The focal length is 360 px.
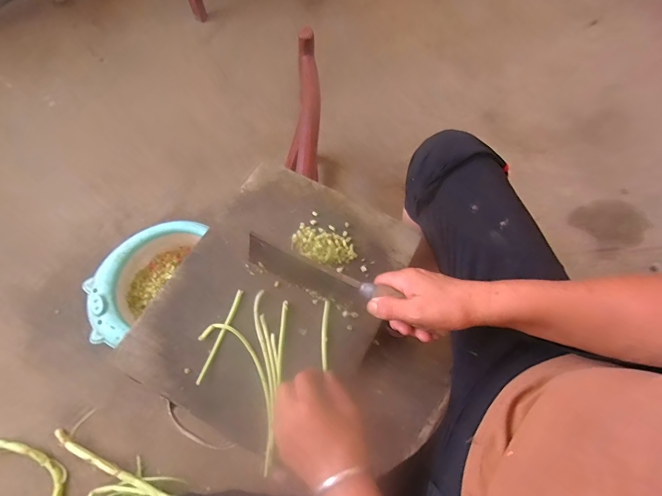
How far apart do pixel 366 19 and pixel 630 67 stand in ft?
3.046

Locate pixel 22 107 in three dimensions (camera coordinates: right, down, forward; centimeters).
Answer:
(-90.0, -40.9, 105.5)

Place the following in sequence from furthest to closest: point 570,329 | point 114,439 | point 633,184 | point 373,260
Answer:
point 633,184
point 114,439
point 373,260
point 570,329

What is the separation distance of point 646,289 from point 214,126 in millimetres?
1025

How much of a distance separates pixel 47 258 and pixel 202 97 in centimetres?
59.4

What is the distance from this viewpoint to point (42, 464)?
717 mm

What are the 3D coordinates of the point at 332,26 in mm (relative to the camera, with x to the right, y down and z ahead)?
(4, -744, 1217)

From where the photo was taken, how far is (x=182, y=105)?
105.7 cm

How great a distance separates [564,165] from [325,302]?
0.905 m

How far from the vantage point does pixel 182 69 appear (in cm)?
109.6

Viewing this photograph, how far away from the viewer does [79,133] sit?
1010 mm

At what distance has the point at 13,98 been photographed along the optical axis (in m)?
1.071

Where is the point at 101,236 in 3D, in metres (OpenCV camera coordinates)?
(-0.582, -0.028, 0.920)

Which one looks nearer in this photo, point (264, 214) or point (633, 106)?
point (264, 214)

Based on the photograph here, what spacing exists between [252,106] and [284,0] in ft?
1.627

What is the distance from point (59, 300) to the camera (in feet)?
2.771

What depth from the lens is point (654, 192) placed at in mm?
1008

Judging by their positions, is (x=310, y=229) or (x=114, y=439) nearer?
(x=310, y=229)

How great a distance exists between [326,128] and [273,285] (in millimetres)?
677

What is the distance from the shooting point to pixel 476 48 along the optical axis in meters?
1.201

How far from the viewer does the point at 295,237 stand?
51.5 centimetres

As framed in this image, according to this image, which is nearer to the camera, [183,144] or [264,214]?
[264,214]

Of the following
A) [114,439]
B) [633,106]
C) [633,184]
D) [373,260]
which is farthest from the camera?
[633,106]
